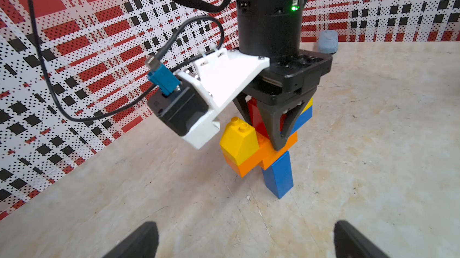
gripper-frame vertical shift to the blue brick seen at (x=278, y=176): down 8.5 centimetres
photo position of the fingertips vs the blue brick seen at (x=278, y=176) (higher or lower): lower
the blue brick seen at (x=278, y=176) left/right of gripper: right
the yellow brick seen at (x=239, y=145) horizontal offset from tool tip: left 0.4 centimetres
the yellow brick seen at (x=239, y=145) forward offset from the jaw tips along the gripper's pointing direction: 9.3 centimetres
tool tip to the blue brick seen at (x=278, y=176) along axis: 13.5 centimetres
